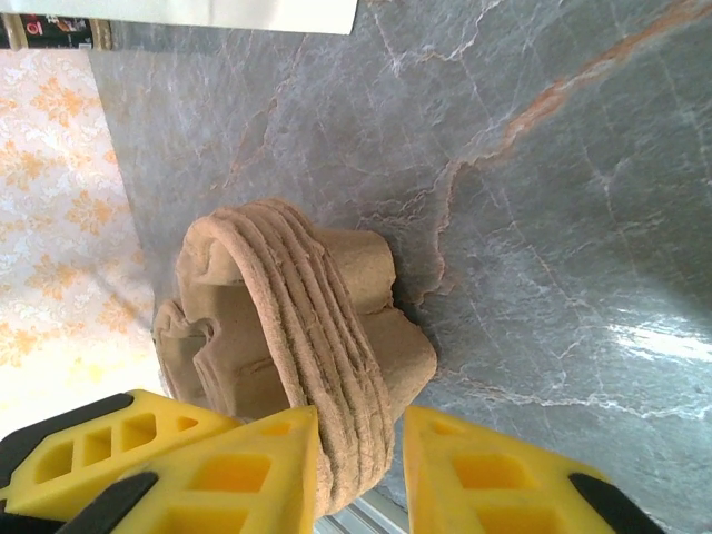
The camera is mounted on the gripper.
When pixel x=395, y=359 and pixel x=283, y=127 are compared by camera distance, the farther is pixel x=283, y=127.
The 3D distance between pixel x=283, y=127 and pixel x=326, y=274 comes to 11.4 centimeters.
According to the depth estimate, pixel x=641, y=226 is 10.3 centimeters from the camera.
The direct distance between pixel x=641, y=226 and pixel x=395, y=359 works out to 8.4 centimeters.
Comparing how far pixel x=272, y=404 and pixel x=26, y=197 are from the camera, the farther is pixel x=26, y=197.
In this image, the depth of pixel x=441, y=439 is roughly 7.4 centimeters.
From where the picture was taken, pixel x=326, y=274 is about 12.7 centimeters away.
